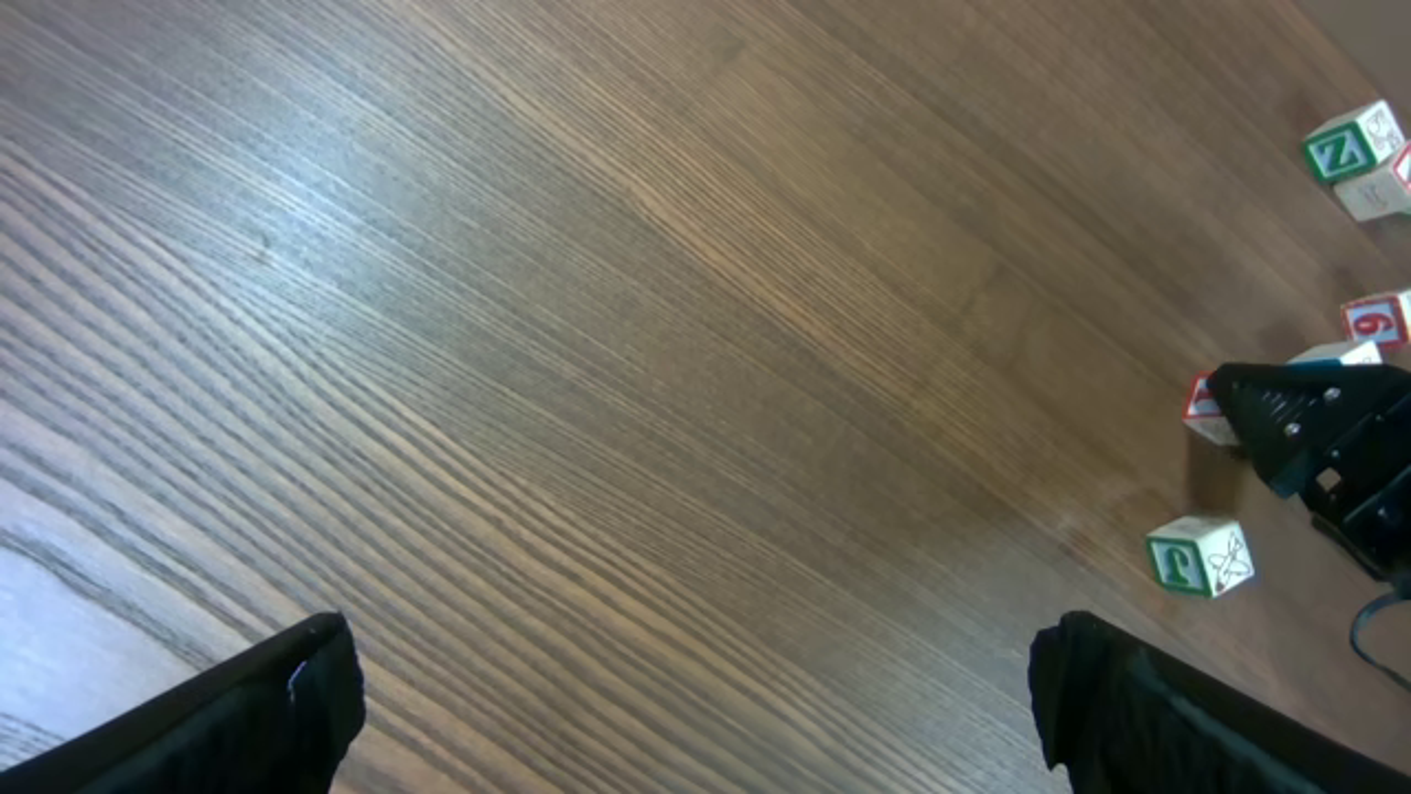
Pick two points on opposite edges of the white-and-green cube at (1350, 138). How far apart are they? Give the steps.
True span ~ 3.5 cm
Edges: (1341, 115), (1364, 170)
Span in pixels = sqrt((1364 - 1341)**2 + (170 - 115)**2) = 60 px
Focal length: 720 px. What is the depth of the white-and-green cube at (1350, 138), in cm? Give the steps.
Distance from the camera = focal length * true span / span in pixels = 720 * 3.5 / 60 = 42.0 cm
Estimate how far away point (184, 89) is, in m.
0.26
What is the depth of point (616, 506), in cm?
29.5
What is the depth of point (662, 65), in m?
0.32
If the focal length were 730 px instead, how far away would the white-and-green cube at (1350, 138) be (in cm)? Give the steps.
Distance from the camera = focal length * true span / span in pixels = 730 * 3.5 / 60 = 42.6 cm
